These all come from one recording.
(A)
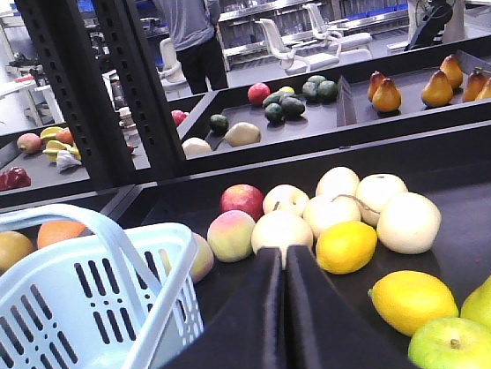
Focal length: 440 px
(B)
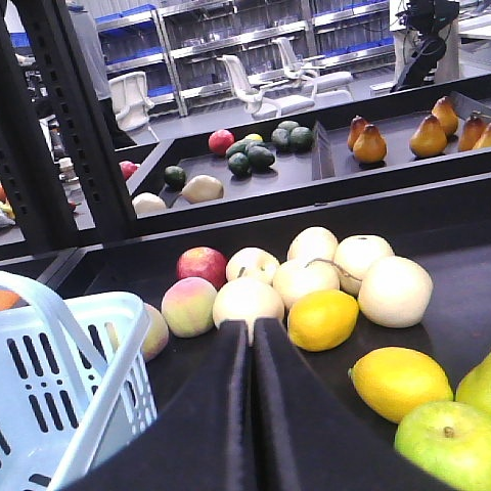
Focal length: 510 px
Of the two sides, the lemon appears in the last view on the right.
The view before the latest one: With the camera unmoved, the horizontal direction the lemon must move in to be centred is left.
